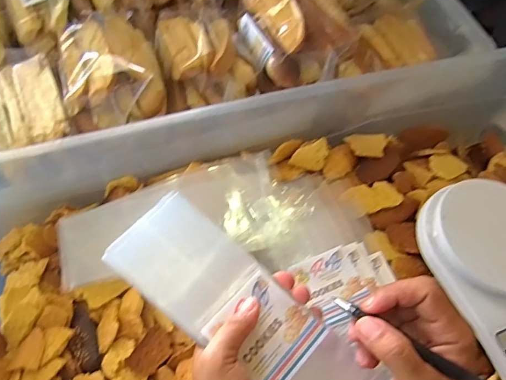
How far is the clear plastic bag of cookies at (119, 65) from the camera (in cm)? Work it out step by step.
Edge pixels: (112, 13), (112, 126)
Real span ≈ 14.7 cm
Span in the image = 126 − 13 = 113 px
Focal length ≈ 410 px
Distance = focal length × real span ÷ span in the image = 410 × 14.7 ÷ 113 = 53.3 cm
